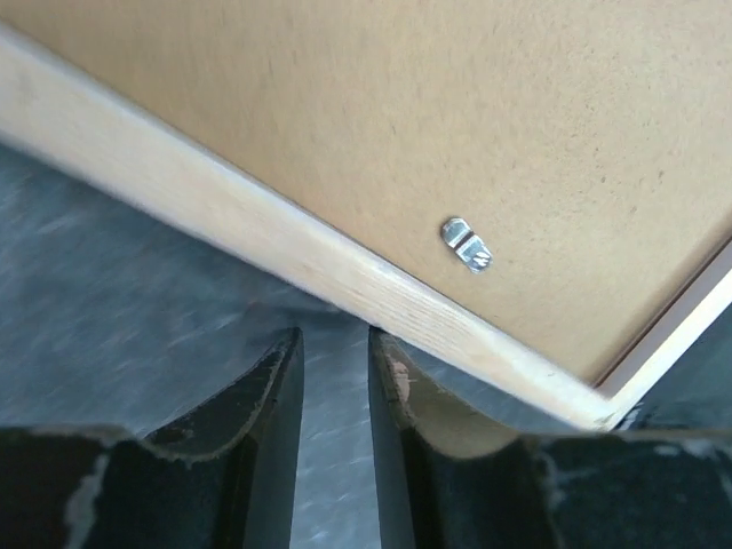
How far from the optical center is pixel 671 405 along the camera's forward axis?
24.6cm

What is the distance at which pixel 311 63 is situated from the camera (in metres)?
0.111

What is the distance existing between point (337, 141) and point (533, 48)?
0.185ft

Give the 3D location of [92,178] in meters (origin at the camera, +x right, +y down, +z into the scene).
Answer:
(-0.057, -0.020, 0.100)

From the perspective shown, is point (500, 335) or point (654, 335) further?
point (654, 335)

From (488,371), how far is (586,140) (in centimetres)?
7.7

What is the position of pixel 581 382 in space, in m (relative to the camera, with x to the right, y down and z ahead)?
(0.079, 0.040, 0.187)

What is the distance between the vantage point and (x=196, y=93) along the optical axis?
0.105 meters

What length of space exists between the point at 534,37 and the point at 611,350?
0.398ft

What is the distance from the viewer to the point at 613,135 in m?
0.150

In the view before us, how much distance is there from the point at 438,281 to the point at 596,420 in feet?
0.317

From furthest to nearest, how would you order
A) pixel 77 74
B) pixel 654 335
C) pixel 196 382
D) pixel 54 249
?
pixel 654 335 → pixel 196 382 → pixel 54 249 → pixel 77 74

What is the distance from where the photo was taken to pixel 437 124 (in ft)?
0.421

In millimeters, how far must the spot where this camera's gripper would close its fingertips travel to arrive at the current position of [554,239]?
76

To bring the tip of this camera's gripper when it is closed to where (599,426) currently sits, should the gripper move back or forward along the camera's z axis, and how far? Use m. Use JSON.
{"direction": "forward", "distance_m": 0.048}

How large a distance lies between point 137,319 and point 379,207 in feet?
0.234

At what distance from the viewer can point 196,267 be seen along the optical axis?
128 millimetres

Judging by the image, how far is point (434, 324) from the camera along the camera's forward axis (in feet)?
0.487

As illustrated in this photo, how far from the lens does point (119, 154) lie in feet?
0.327

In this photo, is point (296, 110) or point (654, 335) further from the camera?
point (654, 335)

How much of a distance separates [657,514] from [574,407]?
0.560ft

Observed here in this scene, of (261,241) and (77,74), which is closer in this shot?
(77,74)

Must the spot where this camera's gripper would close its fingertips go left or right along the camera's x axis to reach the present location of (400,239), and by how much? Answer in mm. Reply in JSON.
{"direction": "right", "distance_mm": 19}

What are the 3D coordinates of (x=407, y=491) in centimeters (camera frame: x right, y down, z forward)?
(0.6, 3.0, 6.8)

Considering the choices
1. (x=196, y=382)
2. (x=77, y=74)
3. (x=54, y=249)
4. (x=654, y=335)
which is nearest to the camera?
(x=77, y=74)

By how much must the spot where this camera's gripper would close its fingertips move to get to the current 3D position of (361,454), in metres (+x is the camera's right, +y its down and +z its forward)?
(0.008, 0.049, 0.037)

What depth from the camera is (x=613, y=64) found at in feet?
0.456
